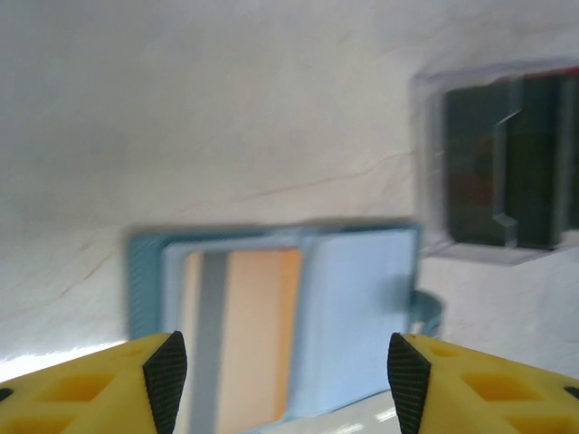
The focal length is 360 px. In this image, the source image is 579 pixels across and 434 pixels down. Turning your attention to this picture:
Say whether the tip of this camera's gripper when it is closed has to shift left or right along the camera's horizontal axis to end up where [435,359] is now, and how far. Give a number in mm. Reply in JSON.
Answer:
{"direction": "right", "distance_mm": 31}

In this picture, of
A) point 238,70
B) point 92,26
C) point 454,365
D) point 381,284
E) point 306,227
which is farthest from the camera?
point 381,284

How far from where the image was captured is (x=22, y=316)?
0.405 feet

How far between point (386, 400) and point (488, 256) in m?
0.125

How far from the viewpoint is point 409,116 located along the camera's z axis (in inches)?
7.79

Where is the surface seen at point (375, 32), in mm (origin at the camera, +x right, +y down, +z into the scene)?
(46, -94, 178)

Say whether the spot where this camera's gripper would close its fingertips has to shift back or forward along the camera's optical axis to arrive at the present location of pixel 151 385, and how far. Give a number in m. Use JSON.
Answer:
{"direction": "back", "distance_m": 0.021}

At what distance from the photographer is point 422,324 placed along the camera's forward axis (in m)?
0.210

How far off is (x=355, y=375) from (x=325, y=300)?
0.053 metres

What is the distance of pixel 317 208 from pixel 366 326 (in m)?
0.073

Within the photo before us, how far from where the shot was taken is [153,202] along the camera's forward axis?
0.457 feet

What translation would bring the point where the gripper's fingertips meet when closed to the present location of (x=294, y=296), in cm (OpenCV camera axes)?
(0.4, 0.2, 7.6)

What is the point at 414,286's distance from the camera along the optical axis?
21.1cm

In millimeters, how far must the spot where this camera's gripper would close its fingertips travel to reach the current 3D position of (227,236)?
72

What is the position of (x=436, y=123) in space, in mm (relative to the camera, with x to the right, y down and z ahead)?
(90, -56, 209)

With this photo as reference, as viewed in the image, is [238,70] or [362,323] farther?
[362,323]

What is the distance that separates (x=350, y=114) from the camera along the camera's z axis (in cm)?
17.8

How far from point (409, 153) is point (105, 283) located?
0.547 ft

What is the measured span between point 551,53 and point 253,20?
0.236m

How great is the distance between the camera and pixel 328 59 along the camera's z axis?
0.168 meters

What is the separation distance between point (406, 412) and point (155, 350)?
5.8cm

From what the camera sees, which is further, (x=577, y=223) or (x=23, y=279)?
(x=577, y=223)

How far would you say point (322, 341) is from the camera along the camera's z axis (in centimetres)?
18.1

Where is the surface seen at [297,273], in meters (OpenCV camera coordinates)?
(0.006, 0.026, 0.168)

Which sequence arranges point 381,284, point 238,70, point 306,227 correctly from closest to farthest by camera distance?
1. point 238,70
2. point 306,227
3. point 381,284

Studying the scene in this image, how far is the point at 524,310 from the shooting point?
0.959ft

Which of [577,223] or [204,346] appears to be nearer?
[204,346]
